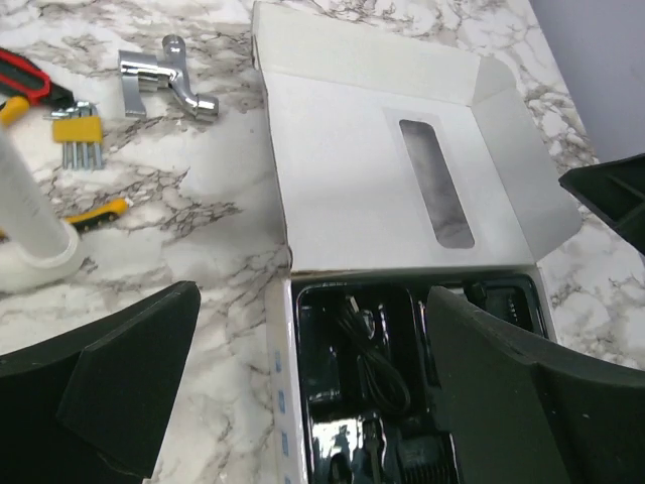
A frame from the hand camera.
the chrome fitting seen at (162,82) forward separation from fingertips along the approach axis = 24.5 cm
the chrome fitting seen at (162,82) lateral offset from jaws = left 13.4 cm
